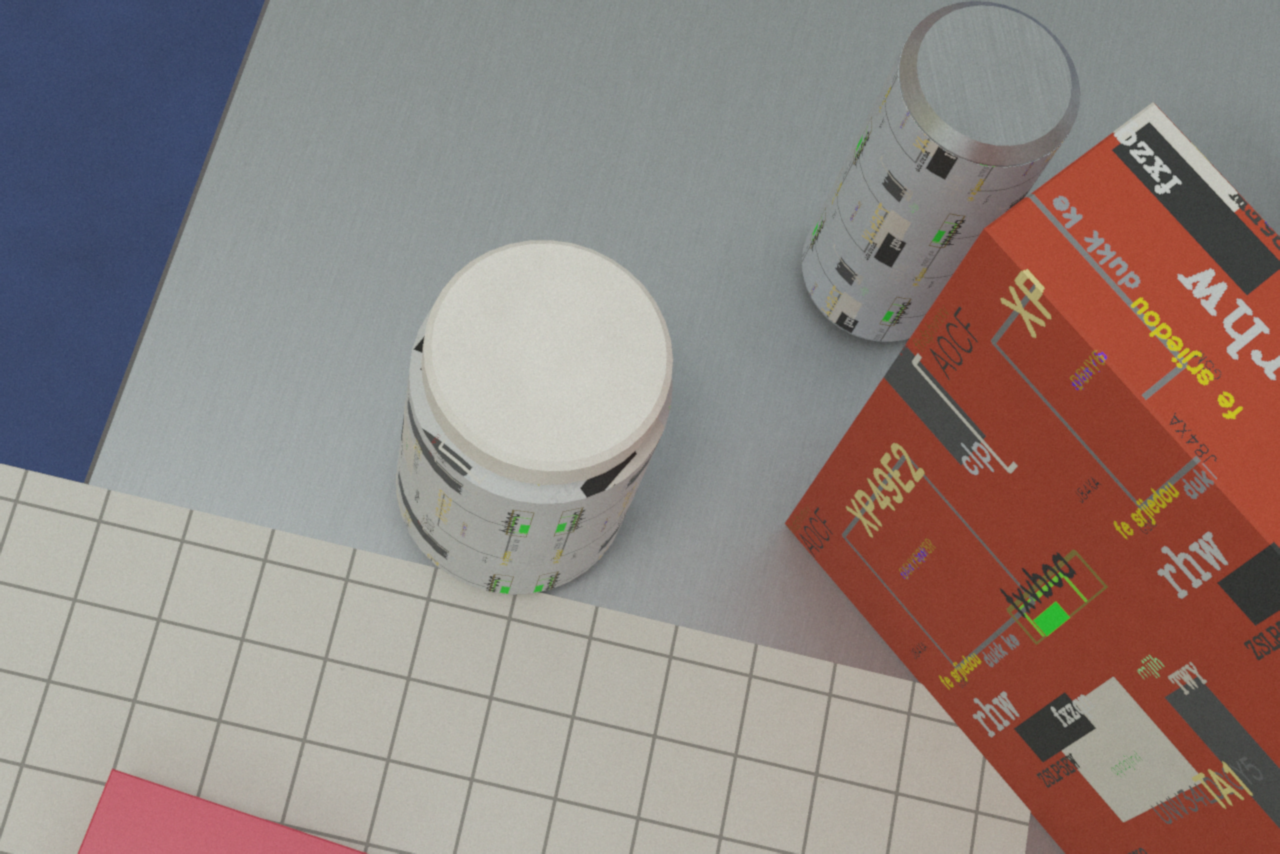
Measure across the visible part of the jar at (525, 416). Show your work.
Real size: about 7.1 cm
Opposite edges: (405, 401), (661, 434)
Size in pixels = sqrt((661 - 405)^2 + (434 - 401)^2) = 258 px
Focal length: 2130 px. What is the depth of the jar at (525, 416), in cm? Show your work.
Distance from the camera = focal length * real size / size in pixels = 2130 * 7.1 / 258 = 58.6 cm
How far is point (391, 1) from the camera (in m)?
0.732
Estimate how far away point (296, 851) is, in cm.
59.7
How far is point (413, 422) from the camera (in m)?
0.586
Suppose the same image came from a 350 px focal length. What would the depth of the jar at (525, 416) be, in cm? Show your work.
Distance from the camera = focal length * real size / size in pixels = 350 * 7.1 / 258 = 9.6 cm
